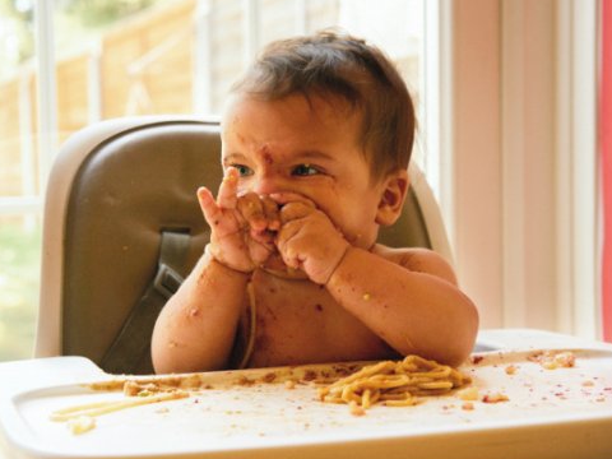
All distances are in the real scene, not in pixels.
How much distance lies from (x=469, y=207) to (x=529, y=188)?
0.13 metres

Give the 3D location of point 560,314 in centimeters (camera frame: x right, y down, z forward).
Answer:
(49, 16, 180)

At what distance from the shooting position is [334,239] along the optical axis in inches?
36.8

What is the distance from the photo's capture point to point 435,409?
28.1 inches

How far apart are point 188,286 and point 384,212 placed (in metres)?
0.25

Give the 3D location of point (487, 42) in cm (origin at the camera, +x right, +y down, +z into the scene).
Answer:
(35, -36, 178)

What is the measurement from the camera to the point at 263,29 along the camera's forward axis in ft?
5.84

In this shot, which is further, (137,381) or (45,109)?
(45,109)

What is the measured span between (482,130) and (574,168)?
0.19m

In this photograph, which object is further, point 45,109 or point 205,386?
point 45,109

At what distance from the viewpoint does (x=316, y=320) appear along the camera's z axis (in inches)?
40.5

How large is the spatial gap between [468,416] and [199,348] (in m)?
0.38

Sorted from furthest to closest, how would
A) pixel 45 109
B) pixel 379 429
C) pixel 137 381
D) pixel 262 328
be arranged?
pixel 45 109
pixel 262 328
pixel 137 381
pixel 379 429

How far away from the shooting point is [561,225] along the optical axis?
1793mm

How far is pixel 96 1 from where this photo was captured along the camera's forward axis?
6.43ft

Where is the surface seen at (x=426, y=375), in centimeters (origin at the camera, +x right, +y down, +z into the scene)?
(10, 13, 81)

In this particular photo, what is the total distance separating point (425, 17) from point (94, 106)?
729mm

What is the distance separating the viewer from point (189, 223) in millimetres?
1147

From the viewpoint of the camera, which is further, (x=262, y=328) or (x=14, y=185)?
(x=14, y=185)

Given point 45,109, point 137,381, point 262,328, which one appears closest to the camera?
point 137,381

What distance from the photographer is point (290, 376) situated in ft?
2.83

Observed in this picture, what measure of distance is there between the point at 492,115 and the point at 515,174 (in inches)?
4.8

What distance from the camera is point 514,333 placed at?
3.60 ft
